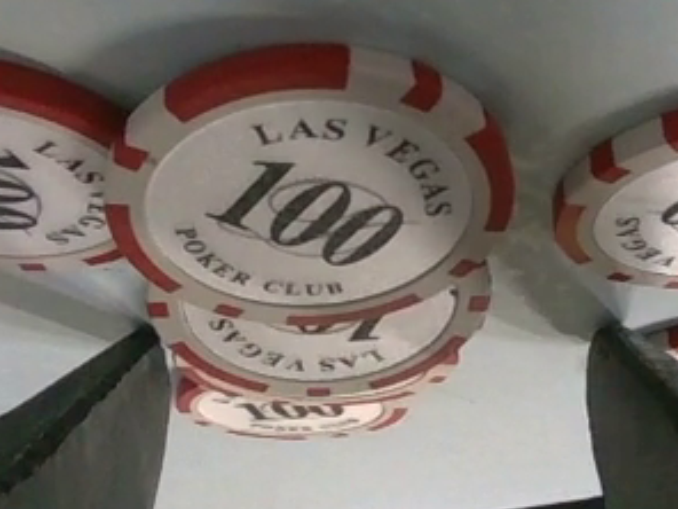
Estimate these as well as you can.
Do you think the surface at (667, 92) or the surface at (610, 367) is closer to the camera?
(A) the surface at (667, 92)
(B) the surface at (610, 367)
A
Estimate depth: the surface at (340, 308).
(A) 0.055 m
(B) 0.116 m
B
Depth of the surface at (72, 473) from the viewer?
(A) 0.051 m
(B) 0.105 m
(C) 0.025 m
(D) 0.012 m
B
